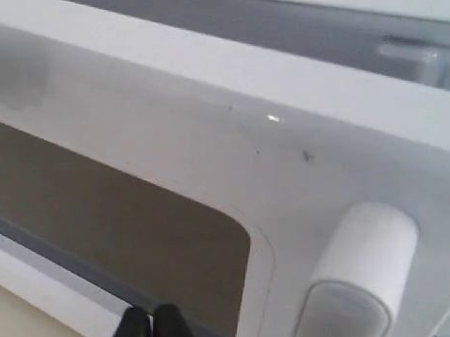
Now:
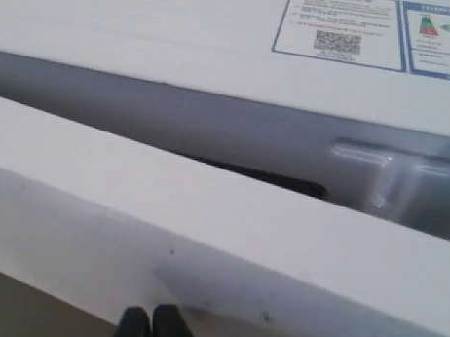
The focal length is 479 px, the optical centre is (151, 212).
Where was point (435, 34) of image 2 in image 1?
out of view
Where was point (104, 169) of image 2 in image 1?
[180, 47]
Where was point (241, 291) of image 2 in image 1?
[288, 137]
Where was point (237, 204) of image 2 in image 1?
[288, 67]
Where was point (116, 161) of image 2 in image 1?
[190, 41]
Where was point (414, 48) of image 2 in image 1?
out of view
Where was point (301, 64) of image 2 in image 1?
out of view
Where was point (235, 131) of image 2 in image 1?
[293, 37]
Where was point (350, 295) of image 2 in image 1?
[376, 126]
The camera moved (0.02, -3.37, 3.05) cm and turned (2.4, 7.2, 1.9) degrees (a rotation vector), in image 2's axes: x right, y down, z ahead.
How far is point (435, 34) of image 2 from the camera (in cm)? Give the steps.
Same point in image 1: out of view, so can't triangulate
Depth ~ 18.3 cm
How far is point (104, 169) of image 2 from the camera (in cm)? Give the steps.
Same point in image 1: (180, 47)
Lens distortion: small
Corrected for the turn = (180, 47) rotated by (-2.4, -7.2, -1.9) degrees = (115, 69)
Shift in y = 69 - 169 = -100 px
Pixels from centre = 69 - 212 = -143 px
Depth = (focal length * move down - pixels from centre * move ahead) / shift = (479 * (-3.37) - (-143) * 3.05) / (-100) = (-1614.23 - (-436.15)) / (-100) = -1178.08 / (-100) = 11.8 cm
